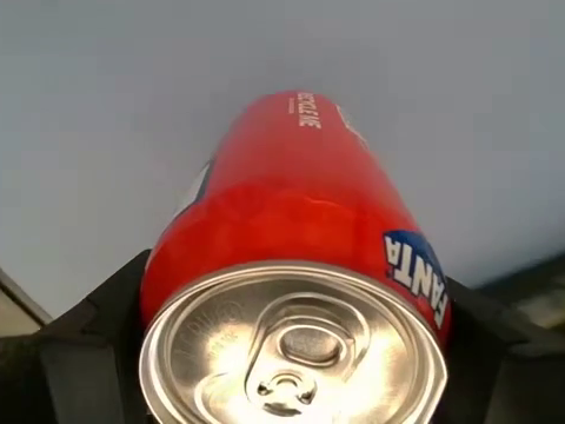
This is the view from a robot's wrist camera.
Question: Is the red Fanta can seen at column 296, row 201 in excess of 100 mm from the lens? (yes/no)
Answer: No.

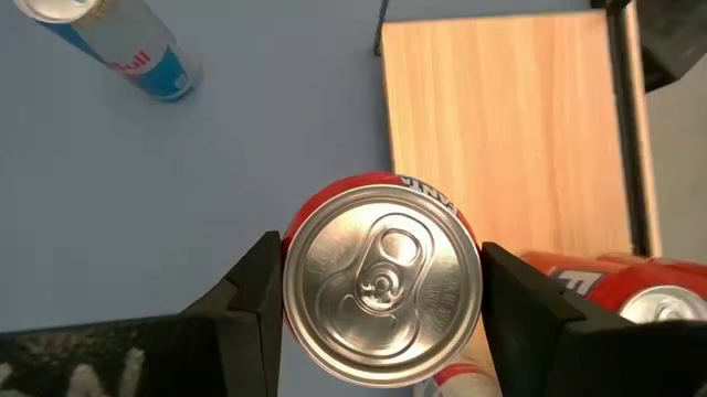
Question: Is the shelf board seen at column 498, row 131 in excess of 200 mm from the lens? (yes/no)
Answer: Yes.

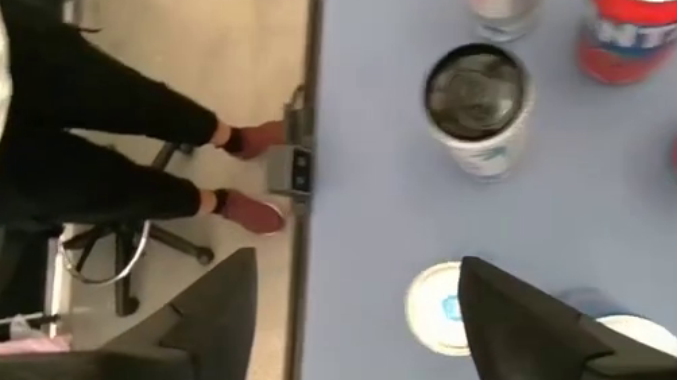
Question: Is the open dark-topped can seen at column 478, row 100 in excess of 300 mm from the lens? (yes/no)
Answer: No.

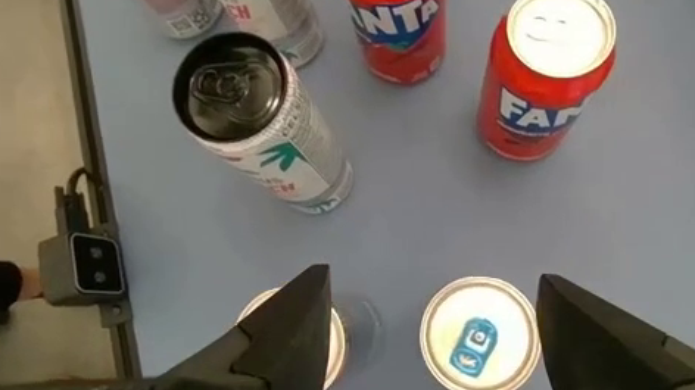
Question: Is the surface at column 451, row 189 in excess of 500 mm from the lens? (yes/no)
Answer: No.

